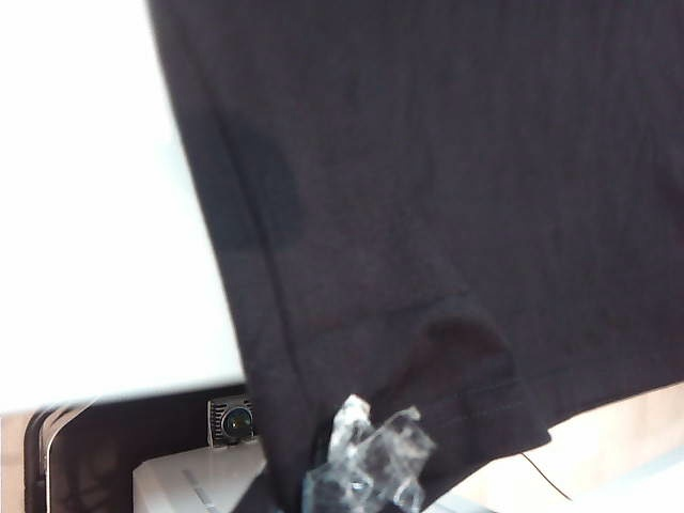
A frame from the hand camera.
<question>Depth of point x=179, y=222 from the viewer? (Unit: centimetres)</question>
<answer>Along the camera's viewing axis, point x=179, y=222 is 16.7 cm out.</answer>
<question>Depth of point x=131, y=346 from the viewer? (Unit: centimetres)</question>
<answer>Along the camera's viewing axis, point x=131, y=346 is 16.0 cm out.</answer>
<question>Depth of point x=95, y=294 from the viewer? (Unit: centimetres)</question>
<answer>Along the camera's viewing axis, point x=95, y=294 is 15.4 cm out.</answer>
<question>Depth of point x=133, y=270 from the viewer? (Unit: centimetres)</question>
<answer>Along the camera's viewing axis, point x=133, y=270 is 15.9 cm out.</answer>
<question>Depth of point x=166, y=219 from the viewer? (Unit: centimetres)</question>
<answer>Along the camera's viewing axis, point x=166, y=219 is 16.4 cm out.</answer>
